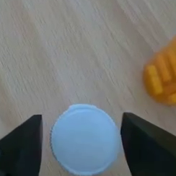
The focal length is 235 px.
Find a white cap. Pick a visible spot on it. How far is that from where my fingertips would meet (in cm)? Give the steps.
Where the fingertips would meet: pixel (84, 124), depth ≈ 10.9 cm
White cap: pixel (86, 140), depth ≈ 9.0 cm
Forward = object depth - fingertip depth = 9.0 - 10.9 = -1.9 cm
Right of the fingertips ≈ -0.1 cm
Down from the fingertips ≈ 0.3 cm
Distance = √(forward² + right² + down²) = √((-1.9)² + (-0.1)² + 0.3²) = 1.9 cm
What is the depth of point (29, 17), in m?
0.165
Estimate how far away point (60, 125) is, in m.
0.092
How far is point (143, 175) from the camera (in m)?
0.083
